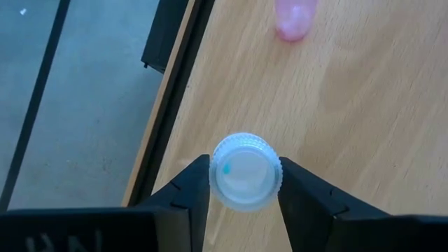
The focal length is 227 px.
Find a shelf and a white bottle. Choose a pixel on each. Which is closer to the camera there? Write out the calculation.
Shelf: pixel (364, 120), depth: about 14.4 cm
White bottle: pixel (244, 171), depth: about 9.6 cm
Compare the depths: 9.6 < 14.4
Closer to the camera: white bottle
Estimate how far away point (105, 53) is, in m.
1.27
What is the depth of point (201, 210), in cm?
6.6
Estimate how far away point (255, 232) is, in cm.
15.6
